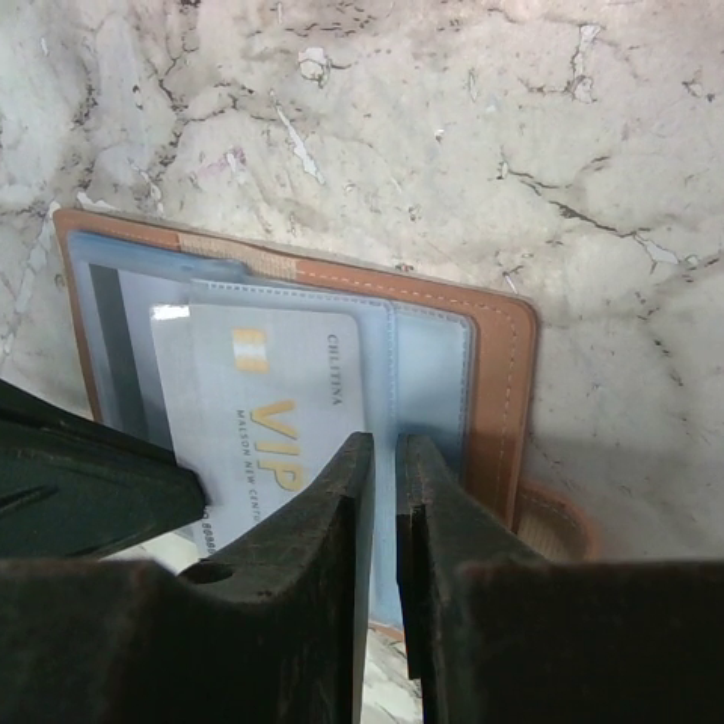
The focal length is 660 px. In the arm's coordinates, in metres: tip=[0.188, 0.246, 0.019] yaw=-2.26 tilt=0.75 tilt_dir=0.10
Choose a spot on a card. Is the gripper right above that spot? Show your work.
Card: at (261, 365)
Going straight down, the gripper lands at: (413, 430)
Error right in the picture ≈ -0.036 m
Error up in the picture ≈ 0.013 m
Picture right, in the arm's axes = (cos(yaw), sin(yaw)) = (cos(-2.26), sin(-2.26)) = (-0.636, -0.772)
Picture up, in the arm's axes = (-sin(yaw), cos(yaw)) = (0.772, -0.636)
Move = error right * picture right + error up * picture up = -0.036 * (-0.636, -0.772) + 0.013 * (0.772, -0.636) = (0.033, 0.020) m
Goal = tip + move = (0.188, 0.246) + (0.033, 0.020) = (0.221, 0.266) m
Distance to move = sqrt(0.033^2 + 0.020^2) = 0.039 m
Lined up (within 0.02 m)? 0.039 >= 0.02, so no
